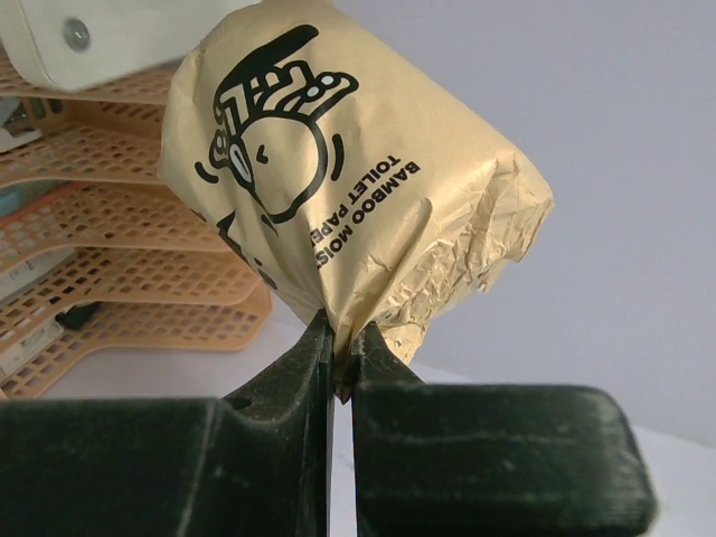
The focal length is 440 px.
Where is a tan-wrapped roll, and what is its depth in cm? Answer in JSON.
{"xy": [374, 200], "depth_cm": 12.0}
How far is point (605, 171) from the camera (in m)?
0.39
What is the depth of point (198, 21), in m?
0.23
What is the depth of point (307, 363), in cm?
9.5
